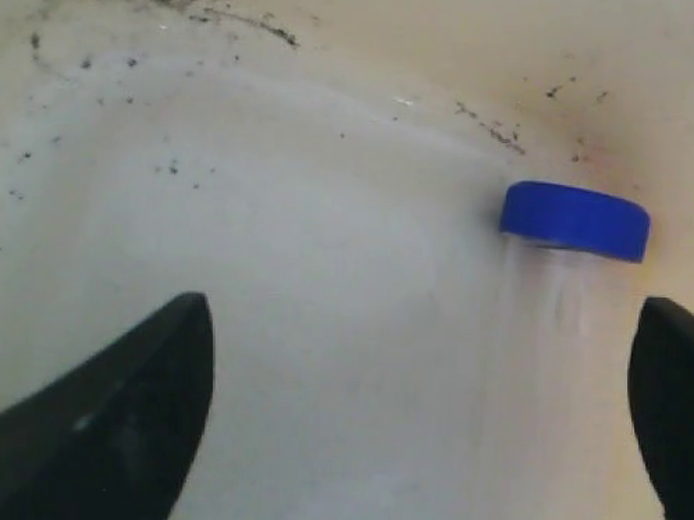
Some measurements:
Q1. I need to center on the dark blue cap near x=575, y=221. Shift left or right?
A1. Right, no doubt.

